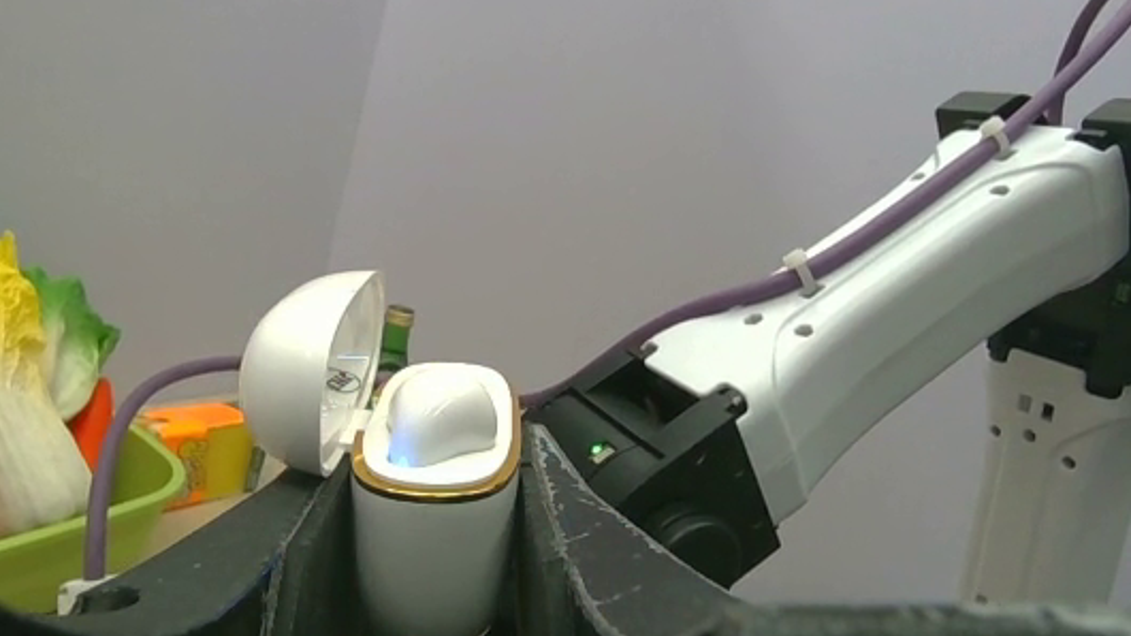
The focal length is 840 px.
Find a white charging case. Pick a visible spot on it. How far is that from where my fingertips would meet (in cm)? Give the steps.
Where the fingertips would meet: at (441, 449), depth ≈ 14.8 cm
White charging case: at (434, 523), depth ≈ 10.1 cm
Forward = object depth - fingertip depth = 10.1 - 14.8 = -4.7 cm
Right of the fingertips ≈ 0.2 cm
Down from the fingertips ≈ 0.1 cm
Total distance = sqrt(forward^2 + right^2 + down^2) = sqrt((-4.7)^2 + 0.2^2 + 0.1^2) = 4.7 cm
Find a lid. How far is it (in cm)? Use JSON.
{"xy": [310, 359], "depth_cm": 10.2}
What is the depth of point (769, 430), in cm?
25.4
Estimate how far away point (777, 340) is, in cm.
26.9
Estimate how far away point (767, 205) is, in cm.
77.2
